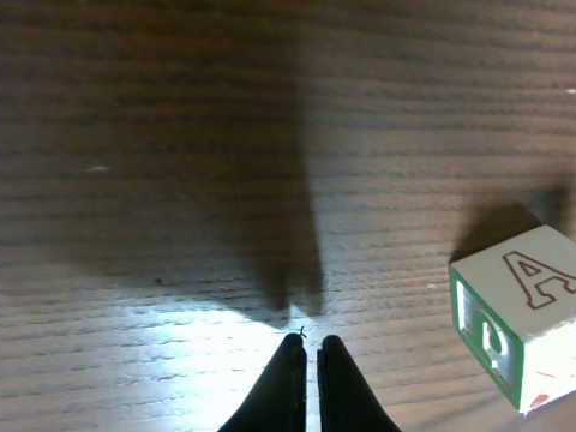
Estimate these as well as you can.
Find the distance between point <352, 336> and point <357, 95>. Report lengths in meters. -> about 0.068 m
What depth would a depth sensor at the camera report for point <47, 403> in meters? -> about 0.100 m
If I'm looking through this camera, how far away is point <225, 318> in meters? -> about 0.098 m
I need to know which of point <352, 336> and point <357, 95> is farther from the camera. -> point <352, 336>
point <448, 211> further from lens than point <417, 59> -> yes
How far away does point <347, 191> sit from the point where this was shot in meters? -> about 0.087 m
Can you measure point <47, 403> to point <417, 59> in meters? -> about 0.118 m
